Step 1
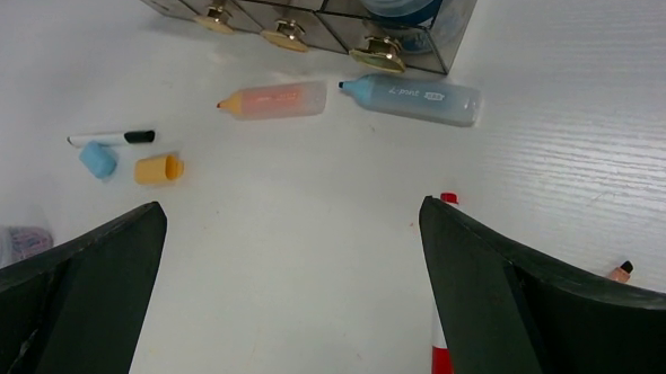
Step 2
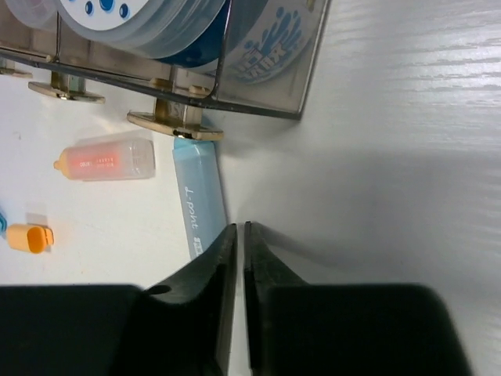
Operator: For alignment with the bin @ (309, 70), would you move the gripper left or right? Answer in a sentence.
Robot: Relative to the end effector, the bin @ (309, 70) falls on the right.
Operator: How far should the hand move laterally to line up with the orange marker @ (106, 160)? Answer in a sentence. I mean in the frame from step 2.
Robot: The horizontal offset in the image from the tool tip to the orange marker @ (106, 160) is 8.2 centimeters left.
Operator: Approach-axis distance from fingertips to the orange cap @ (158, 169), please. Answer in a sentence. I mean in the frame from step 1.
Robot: The along-axis distance from the fingertips to the orange cap @ (158, 169) works out to 16.2 centimeters.
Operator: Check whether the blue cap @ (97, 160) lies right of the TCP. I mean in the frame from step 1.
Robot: No
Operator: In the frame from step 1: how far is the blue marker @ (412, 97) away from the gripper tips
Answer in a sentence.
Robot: Distance from the claw tips to the blue marker @ (412, 97) is estimated at 18.2 centimeters.
